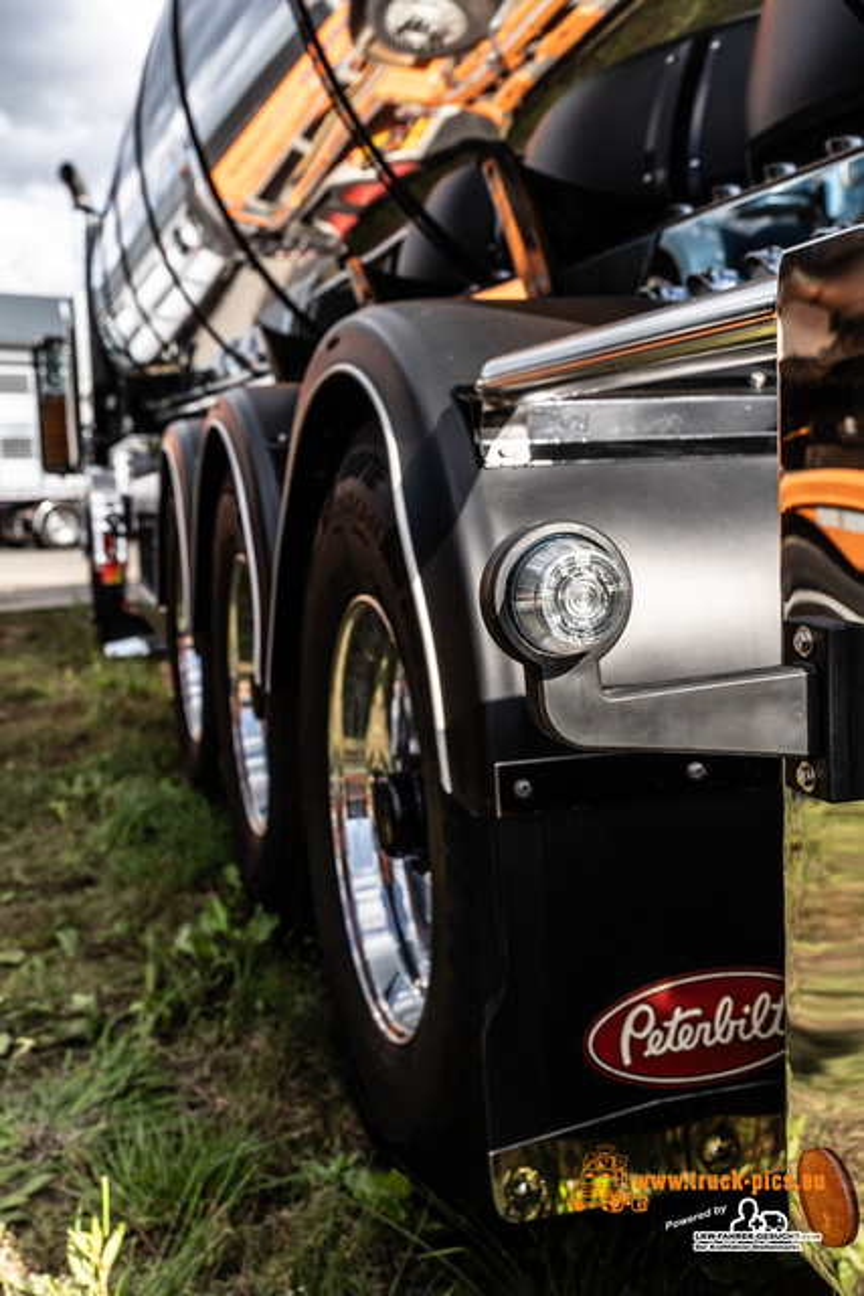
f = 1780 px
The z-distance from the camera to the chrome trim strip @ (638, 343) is 58.9 in.
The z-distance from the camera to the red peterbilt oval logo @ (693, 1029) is 68.3 in.
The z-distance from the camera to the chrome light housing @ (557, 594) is 55.3 in.
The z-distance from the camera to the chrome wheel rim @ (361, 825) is 91.8 in.
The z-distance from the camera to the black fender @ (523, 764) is 66.9 in.
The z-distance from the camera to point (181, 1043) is 100.6 in.
